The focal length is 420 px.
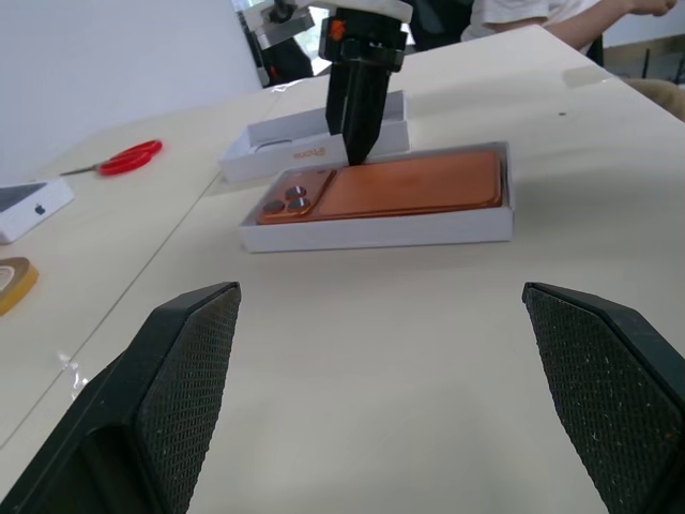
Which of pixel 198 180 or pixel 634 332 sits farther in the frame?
pixel 198 180

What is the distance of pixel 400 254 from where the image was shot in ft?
0.81

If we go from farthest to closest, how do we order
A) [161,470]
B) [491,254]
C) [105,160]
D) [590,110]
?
[105,160] > [590,110] > [491,254] > [161,470]

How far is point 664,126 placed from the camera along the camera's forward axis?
11.48 inches

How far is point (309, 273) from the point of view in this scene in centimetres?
25.4

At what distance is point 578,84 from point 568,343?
0.41 m

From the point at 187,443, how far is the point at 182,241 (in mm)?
282

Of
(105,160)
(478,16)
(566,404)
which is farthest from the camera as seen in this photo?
(478,16)

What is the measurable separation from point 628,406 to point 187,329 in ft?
0.24

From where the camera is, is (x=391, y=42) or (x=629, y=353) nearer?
(x=629, y=353)

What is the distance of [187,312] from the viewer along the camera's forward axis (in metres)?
0.08

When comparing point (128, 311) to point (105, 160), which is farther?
point (105, 160)

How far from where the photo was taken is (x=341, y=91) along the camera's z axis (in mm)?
315

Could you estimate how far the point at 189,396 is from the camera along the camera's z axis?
7.3 centimetres

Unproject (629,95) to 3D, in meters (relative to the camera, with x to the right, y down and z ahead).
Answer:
(0.241, -0.136, 0.348)

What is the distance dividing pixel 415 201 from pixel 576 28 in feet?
3.14

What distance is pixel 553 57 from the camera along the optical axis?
479 millimetres

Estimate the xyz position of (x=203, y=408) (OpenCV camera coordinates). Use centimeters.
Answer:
(-2.6, 2.8, 7.9)

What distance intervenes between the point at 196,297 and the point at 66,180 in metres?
0.61

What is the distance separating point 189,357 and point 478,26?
1.14m

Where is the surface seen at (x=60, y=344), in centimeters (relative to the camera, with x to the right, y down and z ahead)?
(-17.5, 5.3, 26.0)

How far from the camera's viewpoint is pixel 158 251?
0.33 metres

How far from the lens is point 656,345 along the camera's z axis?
6.7 centimetres
